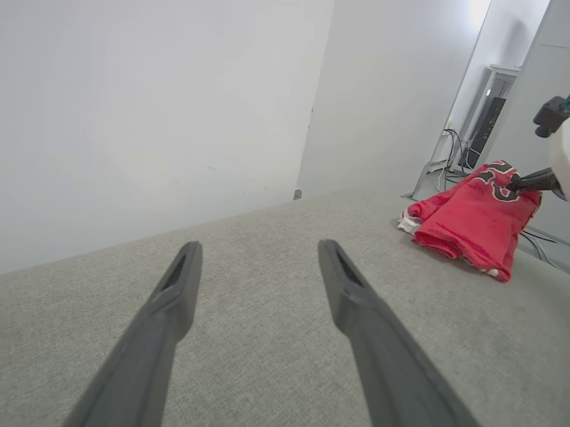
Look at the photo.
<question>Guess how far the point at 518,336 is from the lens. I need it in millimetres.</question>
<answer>It's about 282 mm away.</answer>
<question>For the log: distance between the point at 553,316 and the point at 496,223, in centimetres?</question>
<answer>Approximately 12.3 cm.</answer>
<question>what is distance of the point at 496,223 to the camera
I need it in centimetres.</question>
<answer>Its depth is about 39.8 cm.</answer>
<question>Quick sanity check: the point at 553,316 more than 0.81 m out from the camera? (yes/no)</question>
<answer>no</answer>
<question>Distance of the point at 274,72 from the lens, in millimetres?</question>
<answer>536 mm or so.</answer>
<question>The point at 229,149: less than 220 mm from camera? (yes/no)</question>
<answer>no</answer>
